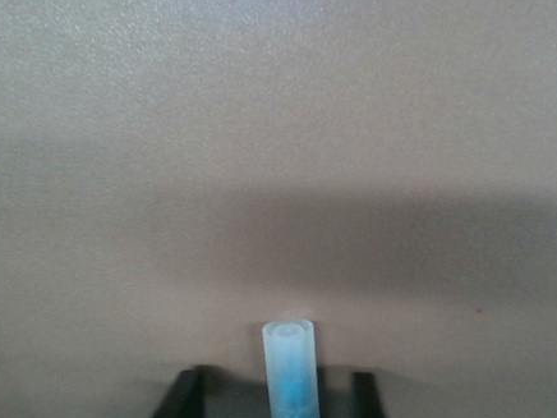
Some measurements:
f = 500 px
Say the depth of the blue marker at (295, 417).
About 15.1 centimetres.
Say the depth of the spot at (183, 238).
About 15.2 centimetres.
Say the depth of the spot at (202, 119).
About 14.6 centimetres.
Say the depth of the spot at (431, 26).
About 13.7 centimetres.
